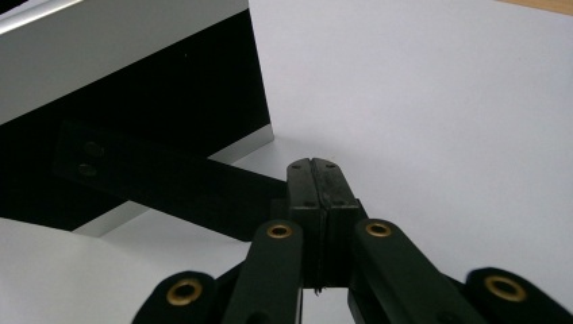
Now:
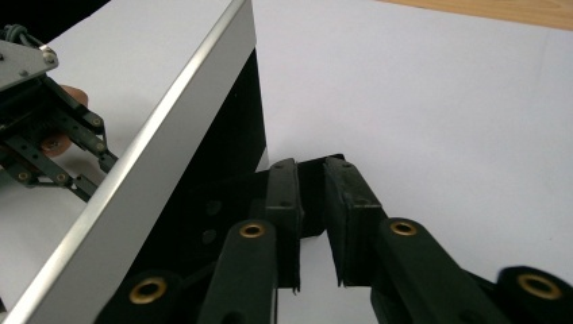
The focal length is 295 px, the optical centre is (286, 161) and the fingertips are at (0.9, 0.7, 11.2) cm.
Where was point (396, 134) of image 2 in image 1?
[409, 127]
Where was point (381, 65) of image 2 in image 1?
[396, 49]
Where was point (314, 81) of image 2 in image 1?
[319, 62]
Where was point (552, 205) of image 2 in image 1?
out of view
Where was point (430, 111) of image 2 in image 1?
[449, 103]
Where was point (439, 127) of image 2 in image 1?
[459, 121]
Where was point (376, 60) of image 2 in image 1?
[390, 42]
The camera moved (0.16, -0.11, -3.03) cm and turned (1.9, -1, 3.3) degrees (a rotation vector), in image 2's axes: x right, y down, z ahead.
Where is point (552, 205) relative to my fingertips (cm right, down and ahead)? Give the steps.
Same point in image 1: out of view, so can't triangulate
Estimated depth ≈ 20.7 cm
Right of the camera ≈ 18.9 cm
Down from the camera ≈ 3.1 cm
From the fingertips = (right, down, depth) - fingertips = (18.9, 3.1, 20.7) - (0.9, 0.7, 11.2) = (18.0, 2.4, 9.5) cm
Is that point where the fingertips would close? no
